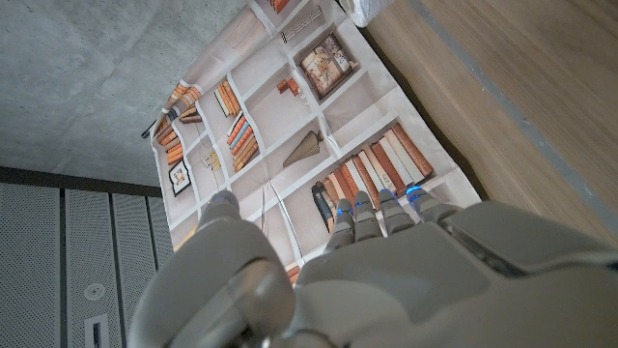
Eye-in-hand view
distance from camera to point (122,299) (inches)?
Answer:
43.3 inches.
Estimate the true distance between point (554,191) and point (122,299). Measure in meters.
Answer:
1.597 meters.
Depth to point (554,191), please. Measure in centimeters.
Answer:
22.6 centimeters.
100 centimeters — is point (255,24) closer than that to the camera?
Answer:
Yes.
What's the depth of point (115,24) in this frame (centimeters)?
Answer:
74.4 centimeters.
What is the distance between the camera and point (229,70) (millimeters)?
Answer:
750 millimeters.
